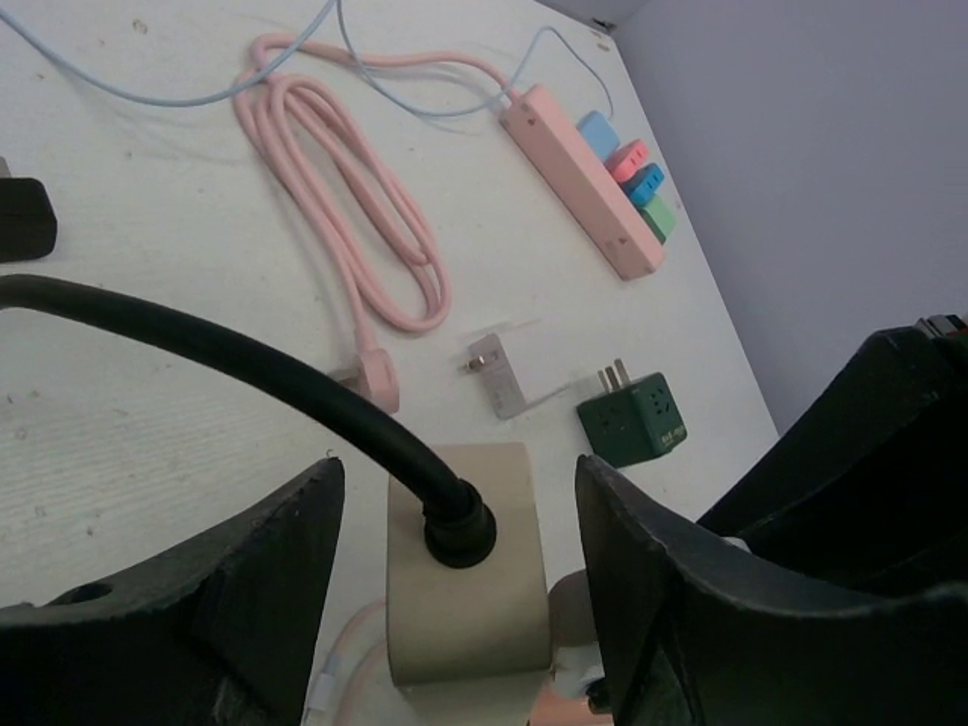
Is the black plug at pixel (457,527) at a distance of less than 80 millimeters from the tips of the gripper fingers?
yep
